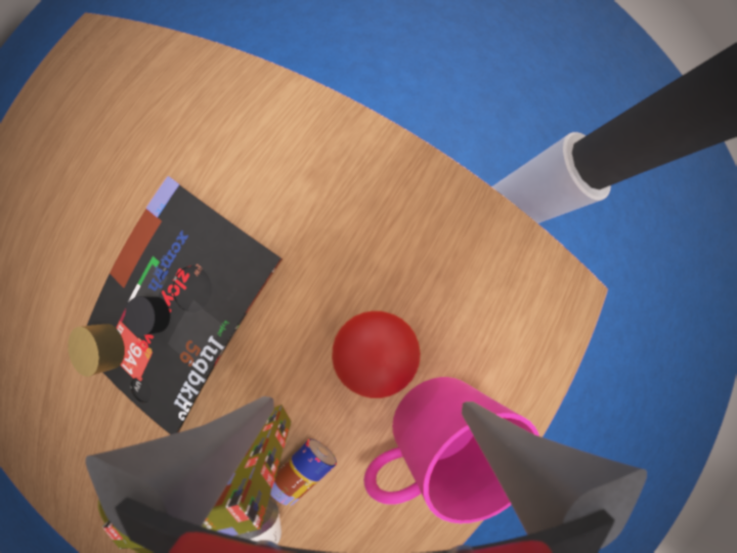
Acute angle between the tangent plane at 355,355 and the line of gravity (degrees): 56
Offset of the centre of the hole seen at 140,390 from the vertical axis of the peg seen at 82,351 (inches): 2.1
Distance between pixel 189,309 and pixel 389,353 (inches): 7.0
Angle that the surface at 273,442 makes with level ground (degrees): 90
